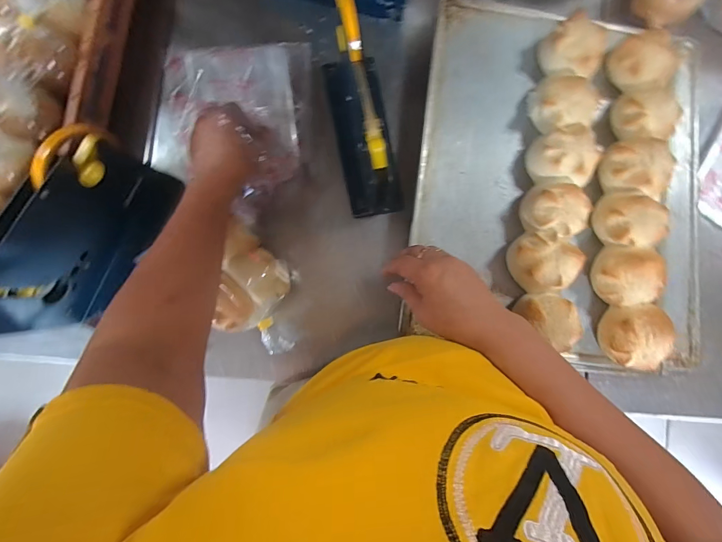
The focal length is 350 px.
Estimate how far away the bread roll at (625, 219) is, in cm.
44.1
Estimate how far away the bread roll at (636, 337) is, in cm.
42.6
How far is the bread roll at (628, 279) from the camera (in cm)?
43.4
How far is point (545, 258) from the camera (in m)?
0.403
